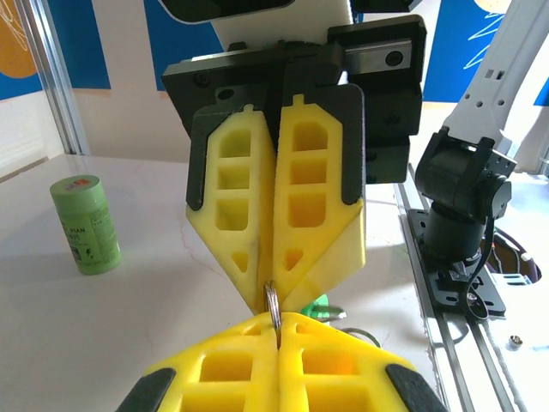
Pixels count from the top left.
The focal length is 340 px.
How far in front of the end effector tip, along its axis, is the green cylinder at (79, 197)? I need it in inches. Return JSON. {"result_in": 9.7}
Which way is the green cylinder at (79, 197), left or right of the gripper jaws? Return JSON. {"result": "left"}
